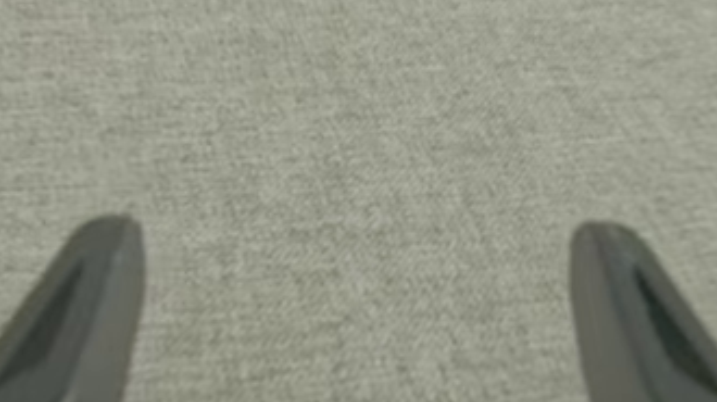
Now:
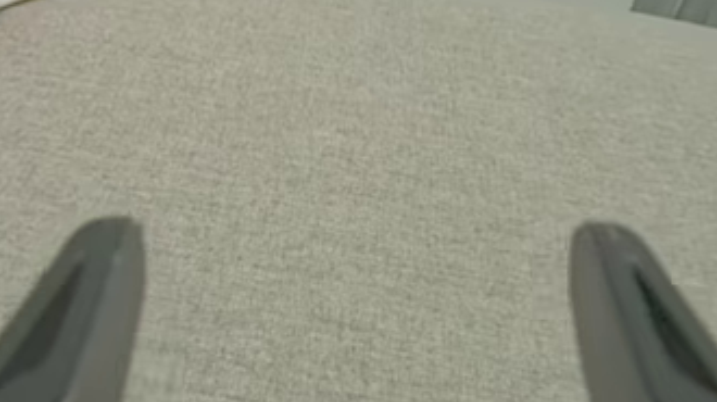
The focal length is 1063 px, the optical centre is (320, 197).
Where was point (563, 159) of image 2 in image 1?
out of view
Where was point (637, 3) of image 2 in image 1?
out of view
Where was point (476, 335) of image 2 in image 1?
out of view
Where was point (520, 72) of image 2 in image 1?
out of view
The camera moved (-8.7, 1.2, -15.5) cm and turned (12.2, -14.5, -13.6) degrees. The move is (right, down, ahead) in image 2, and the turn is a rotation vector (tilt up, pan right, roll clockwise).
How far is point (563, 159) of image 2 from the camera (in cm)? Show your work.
Match in image 1: out of view, so can't triangulate
Depth ≈ 33.8 cm
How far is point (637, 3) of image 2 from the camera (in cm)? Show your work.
Match in image 1: out of view, so can't triangulate
Depth ≈ 78.1 cm
